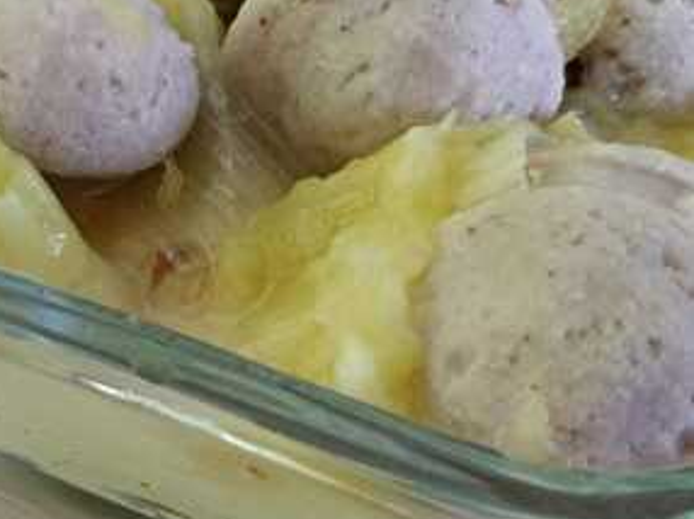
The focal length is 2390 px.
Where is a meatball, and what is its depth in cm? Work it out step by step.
Pixel: (391, 35)
Edges: (224, 64), (552, 6)
Size in pixels = sqrt((552 - 224)^2 + (64 - 6)^2) = 333 px
Actual size: about 3.9 cm
Depth = focal length * actual size / size in pixels = 2390 * 3.9 / 333 = 28.0 cm
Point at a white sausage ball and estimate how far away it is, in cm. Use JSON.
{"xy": [52, 59], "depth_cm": 27.9}
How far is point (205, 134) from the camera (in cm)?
29.9
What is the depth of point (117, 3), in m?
0.286
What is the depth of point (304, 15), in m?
0.283
